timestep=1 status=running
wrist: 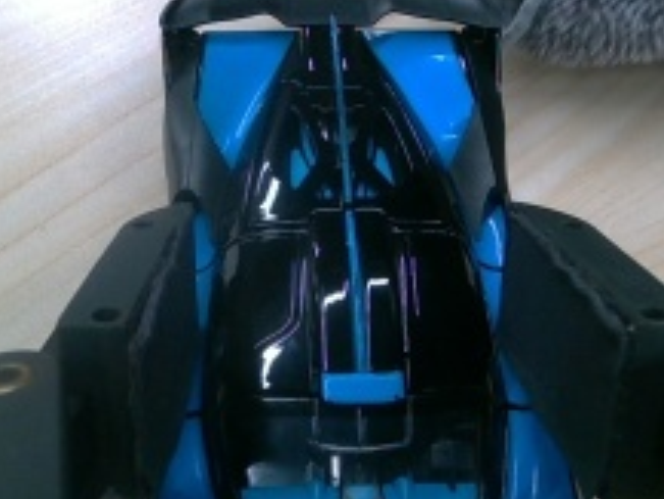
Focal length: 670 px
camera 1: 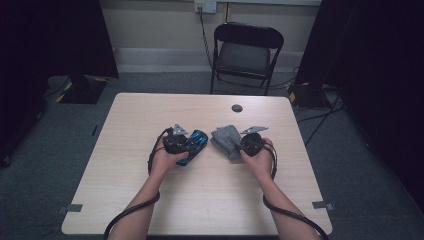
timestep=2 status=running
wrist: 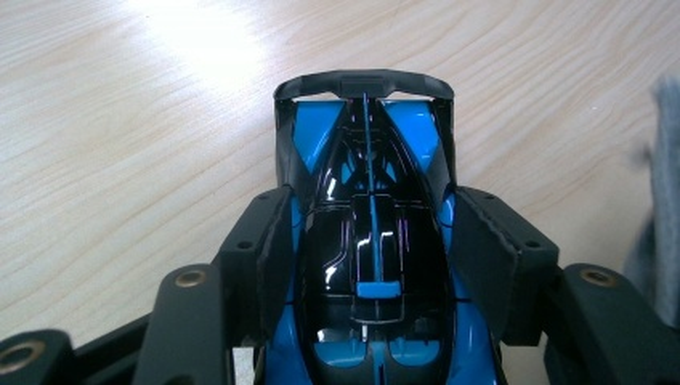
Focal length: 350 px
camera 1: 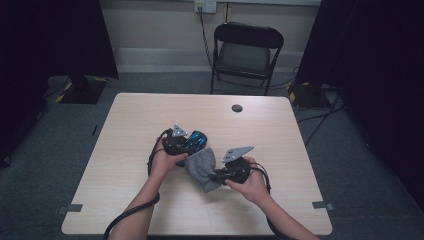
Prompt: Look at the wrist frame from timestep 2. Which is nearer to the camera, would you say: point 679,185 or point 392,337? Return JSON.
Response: {"result": "point 392,337"}

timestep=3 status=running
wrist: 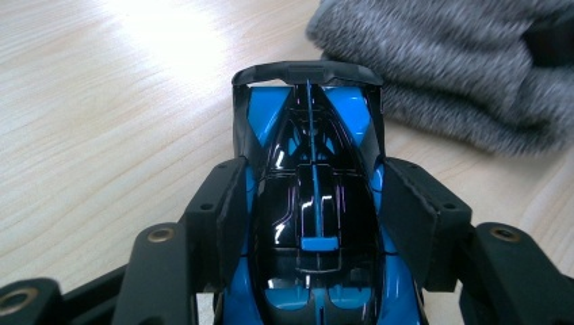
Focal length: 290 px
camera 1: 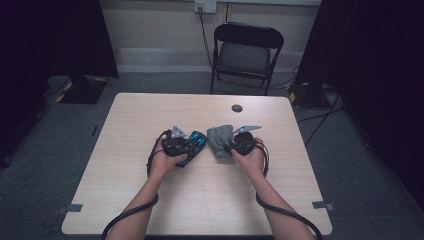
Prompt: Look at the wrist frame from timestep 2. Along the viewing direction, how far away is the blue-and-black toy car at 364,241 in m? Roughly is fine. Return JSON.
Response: {"result_m": 0.09}

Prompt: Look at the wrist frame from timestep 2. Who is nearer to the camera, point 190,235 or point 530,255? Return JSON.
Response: {"result": "point 530,255"}

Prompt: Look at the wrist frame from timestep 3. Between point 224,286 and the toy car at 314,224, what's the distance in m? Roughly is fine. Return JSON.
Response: {"result_m": 0.03}

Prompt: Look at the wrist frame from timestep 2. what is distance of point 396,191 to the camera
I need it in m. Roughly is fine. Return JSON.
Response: {"result_m": 0.10}

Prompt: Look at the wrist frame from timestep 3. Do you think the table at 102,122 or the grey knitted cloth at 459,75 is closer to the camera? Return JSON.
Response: {"result": "grey knitted cloth"}

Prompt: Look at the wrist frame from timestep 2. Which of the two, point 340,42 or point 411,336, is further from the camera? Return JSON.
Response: {"result": "point 340,42"}

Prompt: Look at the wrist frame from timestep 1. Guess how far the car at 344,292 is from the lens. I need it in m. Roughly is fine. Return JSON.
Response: {"result_m": 0.09}

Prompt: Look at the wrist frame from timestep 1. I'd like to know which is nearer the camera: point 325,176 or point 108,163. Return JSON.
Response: {"result": "point 325,176"}

